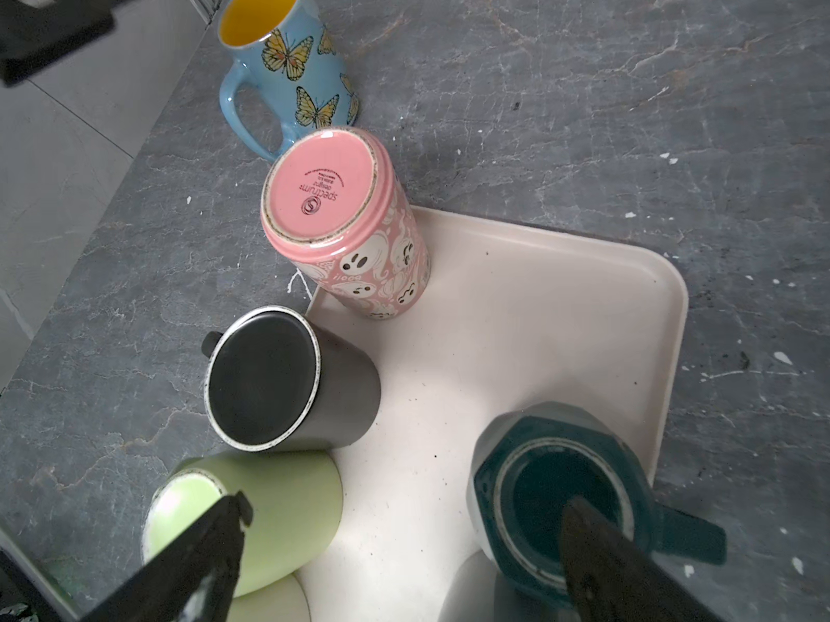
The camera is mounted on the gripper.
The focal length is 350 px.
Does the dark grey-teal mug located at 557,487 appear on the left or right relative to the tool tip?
Right, judging by the image.
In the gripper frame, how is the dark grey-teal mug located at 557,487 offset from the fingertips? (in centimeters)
Using the gripper's own axes, the move from the fingertips to the dark grey-teal mug located at 557,487 is 6.0 cm to the right, 2.8 cm down and 2.8 cm forward.
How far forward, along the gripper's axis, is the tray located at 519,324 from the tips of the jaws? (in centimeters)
Around 16.9 cm to go.
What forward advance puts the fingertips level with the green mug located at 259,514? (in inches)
Roughly 2.7 in ahead of the tips.
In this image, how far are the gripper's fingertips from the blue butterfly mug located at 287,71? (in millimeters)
I'd put it at 338 mm.
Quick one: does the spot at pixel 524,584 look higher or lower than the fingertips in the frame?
In the frame, the spot at pixel 524,584 appears lower than the fingertips.
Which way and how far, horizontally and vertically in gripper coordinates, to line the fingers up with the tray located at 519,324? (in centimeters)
In the gripper's frame, pointing the fingers straight at the tray located at 519,324 calls for a shift of 9.1 cm to the right and 3.9 cm down.
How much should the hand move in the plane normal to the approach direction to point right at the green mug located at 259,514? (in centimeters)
The in-plane displacement from the gripper axis to the green mug located at 259,514 amounts to 7.8 cm to the left and 9.7 cm down.
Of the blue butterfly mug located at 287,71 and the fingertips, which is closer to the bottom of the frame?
The fingertips are nearer the bottom of the frame than the blue butterfly mug located at 287,71.
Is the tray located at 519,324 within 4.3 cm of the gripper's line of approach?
No.
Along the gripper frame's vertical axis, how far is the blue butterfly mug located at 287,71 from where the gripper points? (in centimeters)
The up/down offset of the blue butterfly mug located at 287,71 from the tool axis, in the gripper's own frame, is 12.6 cm up.
